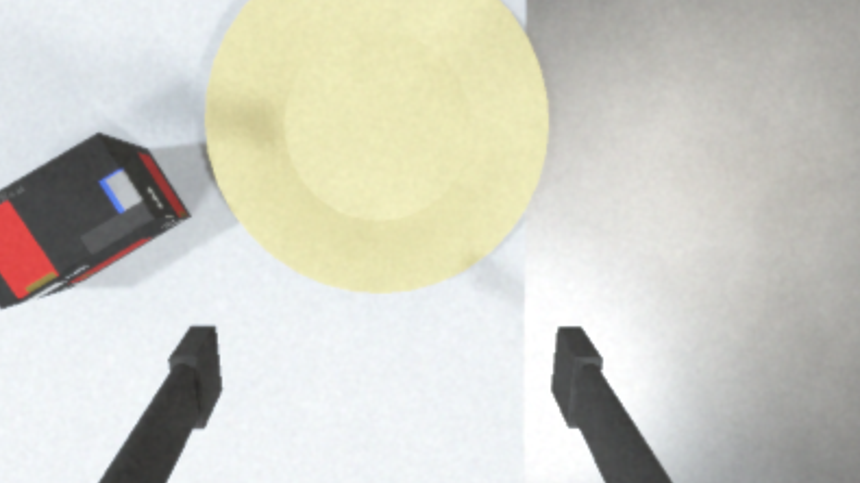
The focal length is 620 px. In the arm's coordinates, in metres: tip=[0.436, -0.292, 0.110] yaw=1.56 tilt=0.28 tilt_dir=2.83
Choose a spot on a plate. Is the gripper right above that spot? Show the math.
Plate: pixel (377, 118)
Where the gripper would land: (357, 276)
Gap right in the picture ≈ 0.012 m
Gap up in the picture ≈ 0.091 m
Picture right, in the arm's axes = (cos(yaw), sin(yaw)) = (cos(1.56), sin(1.56)) = (0.011, 1.000)
Picture up, in the arm's axes = (-sin(yaw), cos(yaw)) = (-1.000, 0.011)
Move = gap right · picture right + gap up · picture up = 0.012 · (0.011, 1.000) + 0.091 · (-1.000, 0.011) = (-0.091, 0.013) m
Target = tip + move = (0.436, -0.292) + (-0.091, 0.013) = (0.345, -0.279) m
Length of the move = √((-0.091)² + 0.013²) = 0.092 m
Lined up (within 0.02 m)? 0.092 ≥ 0.02, so no
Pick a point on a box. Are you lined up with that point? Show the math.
Box: pixel (66, 220)
Where the gripper would land: (357, 276)
Gap right in the picture ≈ -0.133 m
Gap up in the picture ≈ 0.034 m
Picture right, in the arm's axes = (cos(yaw), sin(yaw)) = (cos(1.56), sin(1.56)) = (0.011, 1.000)
Picture up, in the arm's axes = (-sin(yaw), cos(yaw)) = (-1.000, 0.011)
Move = gap right · picture right + gap up · picture up = -0.133 · (0.011, 1.000) + 0.034 · (-1.000, 0.011) = (-0.035, -0.133) m
Target = tip + move = (0.436, -0.292) + (-0.035, -0.133) = (0.401, -0.425) m
Length of the move = √((-0.035)² + (-0.133)²) = 0.138 m
Lined up (within 0.02 m)? 0.138 ≥ 0.02, so no
